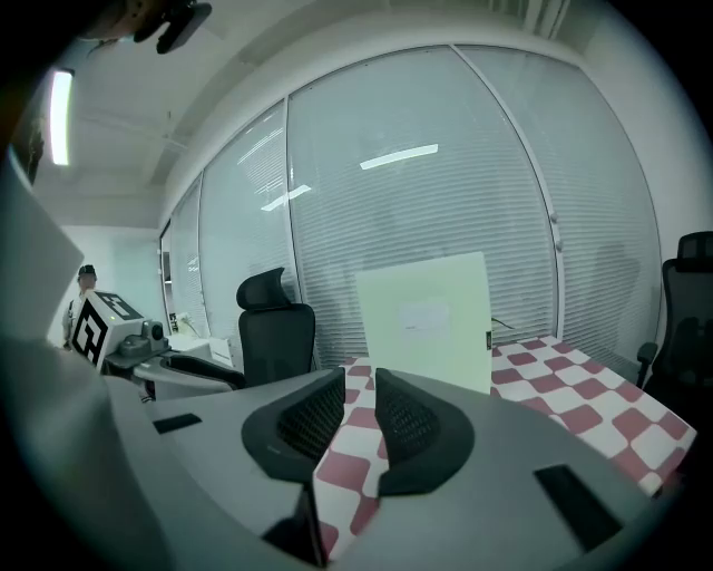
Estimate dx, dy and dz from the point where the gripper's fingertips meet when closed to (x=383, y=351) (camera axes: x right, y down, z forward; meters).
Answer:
(0.059, 0.081, 0.213)

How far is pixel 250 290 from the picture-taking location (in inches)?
28.70

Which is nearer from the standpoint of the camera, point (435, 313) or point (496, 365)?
point (435, 313)

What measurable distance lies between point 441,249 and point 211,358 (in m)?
1.61

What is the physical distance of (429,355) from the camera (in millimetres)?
290

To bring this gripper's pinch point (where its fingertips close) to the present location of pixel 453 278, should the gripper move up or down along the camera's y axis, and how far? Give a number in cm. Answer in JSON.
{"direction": "up", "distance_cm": 6.4}

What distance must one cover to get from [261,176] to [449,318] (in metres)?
1.15

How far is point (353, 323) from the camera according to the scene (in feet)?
2.32

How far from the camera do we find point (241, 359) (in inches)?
38.52

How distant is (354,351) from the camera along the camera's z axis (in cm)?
71.4

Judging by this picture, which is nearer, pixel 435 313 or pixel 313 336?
pixel 435 313

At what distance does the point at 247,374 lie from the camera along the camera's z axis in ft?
2.36

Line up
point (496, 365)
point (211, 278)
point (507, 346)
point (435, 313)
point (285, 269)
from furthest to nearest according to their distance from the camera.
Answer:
point (211, 278) > point (285, 269) > point (507, 346) > point (496, 365) > point (435, 313)

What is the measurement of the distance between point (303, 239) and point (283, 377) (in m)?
0.63

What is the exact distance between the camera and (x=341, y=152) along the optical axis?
0.66m

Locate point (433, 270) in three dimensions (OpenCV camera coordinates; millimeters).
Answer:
(133, -25, 279)

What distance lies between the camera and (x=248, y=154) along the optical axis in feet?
2.83

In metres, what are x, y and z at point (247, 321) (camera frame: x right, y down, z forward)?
(-0.572, 0.194, 0.778)

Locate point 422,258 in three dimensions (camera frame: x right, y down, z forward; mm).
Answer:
(240, -97, 593)

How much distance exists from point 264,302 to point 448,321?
71.1 centimetres

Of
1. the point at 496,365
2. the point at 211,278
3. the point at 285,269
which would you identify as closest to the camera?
the point at 496,365

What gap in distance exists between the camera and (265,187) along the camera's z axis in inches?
31.80

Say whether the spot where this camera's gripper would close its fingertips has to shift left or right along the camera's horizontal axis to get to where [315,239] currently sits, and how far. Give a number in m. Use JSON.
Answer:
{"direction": "left", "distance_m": 0.182}

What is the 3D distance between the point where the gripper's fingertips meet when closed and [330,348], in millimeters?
705

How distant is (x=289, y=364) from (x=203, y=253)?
4.072 feet

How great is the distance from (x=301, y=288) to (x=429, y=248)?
582 millimetres

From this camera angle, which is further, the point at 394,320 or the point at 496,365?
the point at 496,365
